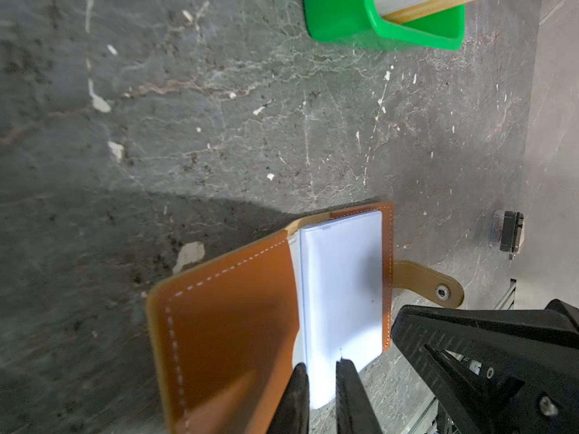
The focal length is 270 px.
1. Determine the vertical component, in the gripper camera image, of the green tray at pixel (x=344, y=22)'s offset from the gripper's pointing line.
10.8 cm up
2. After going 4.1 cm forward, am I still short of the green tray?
yes
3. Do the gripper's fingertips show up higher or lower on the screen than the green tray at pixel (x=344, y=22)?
lower
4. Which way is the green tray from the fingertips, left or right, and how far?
1.0 cm right
